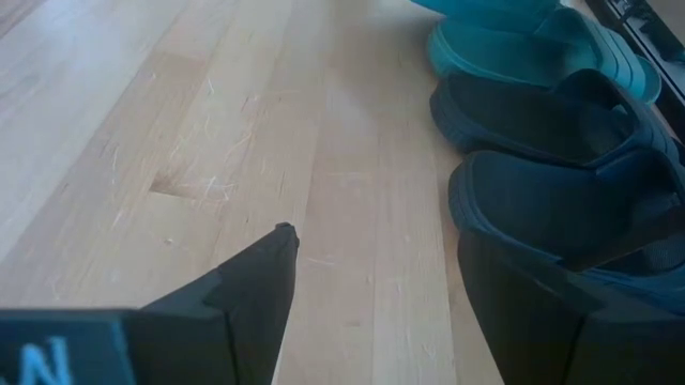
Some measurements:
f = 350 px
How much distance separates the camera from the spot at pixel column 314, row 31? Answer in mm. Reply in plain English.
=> From the viewpoint of this photo, the spot at pixel column 314, row 31 is 341 mm away.
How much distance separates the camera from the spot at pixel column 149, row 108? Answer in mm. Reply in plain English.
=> From the viewpoint of this photo, the spot at pixel column 149, row 108 is 245 mm away.
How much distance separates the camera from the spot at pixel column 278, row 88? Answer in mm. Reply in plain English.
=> From the viewpoint of this photo, the spot at pixel column 278, row 88 is 284 mm away.
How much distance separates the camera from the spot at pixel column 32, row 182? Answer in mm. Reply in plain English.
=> From the viewpoint of this photo, the spot at pixel column 32, row 182 is 197 mm away.
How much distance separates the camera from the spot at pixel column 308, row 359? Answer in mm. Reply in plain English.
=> From the viewpoint of this photo, the spot at pixel column 308, row 359 is 176 mm away.
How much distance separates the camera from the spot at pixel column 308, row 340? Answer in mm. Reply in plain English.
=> From the viewpoint of this photo, the spot at pixel column 308, row 340 is 182 mm away.
